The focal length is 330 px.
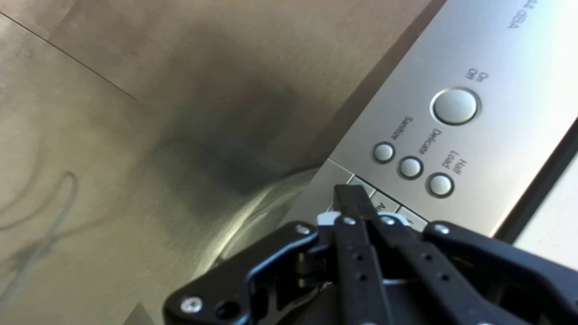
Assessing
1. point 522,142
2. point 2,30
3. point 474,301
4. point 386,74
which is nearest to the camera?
point 474,301

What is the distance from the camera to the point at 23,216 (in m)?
0.737

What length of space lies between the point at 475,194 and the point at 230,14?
785 mm

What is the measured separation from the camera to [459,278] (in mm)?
88

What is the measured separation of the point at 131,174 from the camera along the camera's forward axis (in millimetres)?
803

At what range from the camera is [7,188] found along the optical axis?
0.707 metres

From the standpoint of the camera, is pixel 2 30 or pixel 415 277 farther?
pixel 2 30

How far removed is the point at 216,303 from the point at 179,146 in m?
0.771

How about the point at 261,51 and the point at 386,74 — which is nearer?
the point at 386,74

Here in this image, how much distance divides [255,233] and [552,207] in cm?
15.4

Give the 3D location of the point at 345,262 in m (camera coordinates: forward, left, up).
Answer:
(0.095, -0.016, -0.028)

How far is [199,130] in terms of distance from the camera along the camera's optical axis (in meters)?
0.805

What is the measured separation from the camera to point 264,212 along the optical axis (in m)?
0.216

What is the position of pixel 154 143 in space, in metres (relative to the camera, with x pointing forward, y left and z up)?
(0.804, 0.331, 0.052)

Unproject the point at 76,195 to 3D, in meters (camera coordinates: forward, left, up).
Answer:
(0.772, 0.500, -0.072)

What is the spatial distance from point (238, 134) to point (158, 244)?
1.077 ft

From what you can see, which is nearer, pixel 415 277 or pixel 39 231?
pixel 415 277

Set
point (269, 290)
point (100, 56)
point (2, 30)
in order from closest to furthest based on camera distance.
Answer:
point (269, 290) → point (2, 30) → point (100, 56)

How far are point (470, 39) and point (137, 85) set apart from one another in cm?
76.5

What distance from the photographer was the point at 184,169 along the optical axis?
805 millimetres

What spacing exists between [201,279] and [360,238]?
5.3 centimetres

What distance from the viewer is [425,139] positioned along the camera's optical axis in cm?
17.9

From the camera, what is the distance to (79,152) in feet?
2.479
